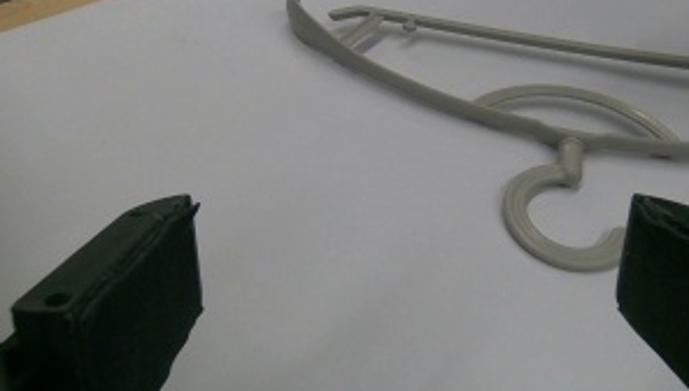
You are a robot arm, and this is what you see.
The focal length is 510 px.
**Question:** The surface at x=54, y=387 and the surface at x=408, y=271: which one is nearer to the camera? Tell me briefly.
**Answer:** The surface at x=54, y=387 is the nearer one.

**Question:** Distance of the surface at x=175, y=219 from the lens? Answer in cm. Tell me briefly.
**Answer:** I'd say 8.8 centimetres.

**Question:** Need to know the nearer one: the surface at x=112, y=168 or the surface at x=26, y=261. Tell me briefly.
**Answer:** Going with the surface at x=26, y=261.

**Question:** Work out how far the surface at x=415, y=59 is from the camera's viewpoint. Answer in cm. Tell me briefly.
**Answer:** 34.9 centimetres, roughly.

